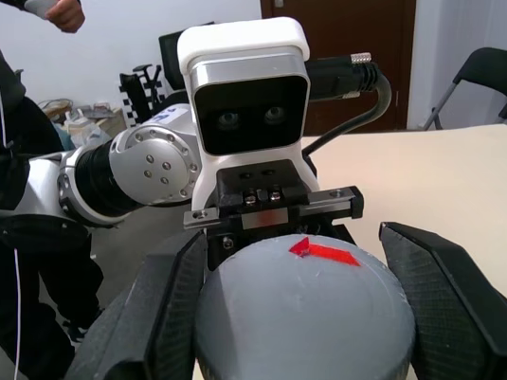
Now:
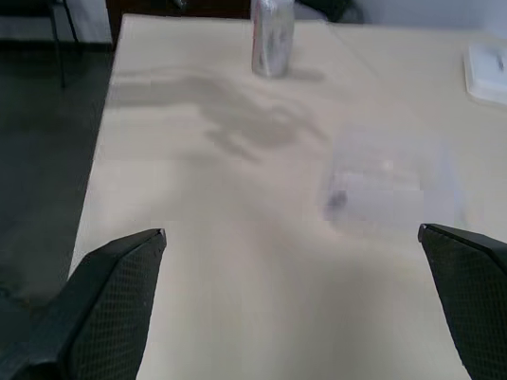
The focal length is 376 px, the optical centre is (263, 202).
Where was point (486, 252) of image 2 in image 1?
on the gripper
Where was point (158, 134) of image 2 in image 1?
hidden
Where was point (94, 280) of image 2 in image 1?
on the gripper
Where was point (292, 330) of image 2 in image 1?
out of view
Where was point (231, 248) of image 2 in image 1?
out of view
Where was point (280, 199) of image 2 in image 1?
out of view
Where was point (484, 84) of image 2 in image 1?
out of view
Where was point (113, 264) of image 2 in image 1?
on the gripper
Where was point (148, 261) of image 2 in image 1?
on the gripper
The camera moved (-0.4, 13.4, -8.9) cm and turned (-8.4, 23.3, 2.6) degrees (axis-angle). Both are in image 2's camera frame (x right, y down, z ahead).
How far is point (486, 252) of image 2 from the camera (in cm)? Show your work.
Same point in image 1: it moves with the camera, so can't triangulate
Depth by eye ≈ 7.5 cm
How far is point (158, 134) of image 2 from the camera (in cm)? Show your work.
Same point in image 1: hidden, so can't triangulate
Depth by eye ≈ 39.0 cm
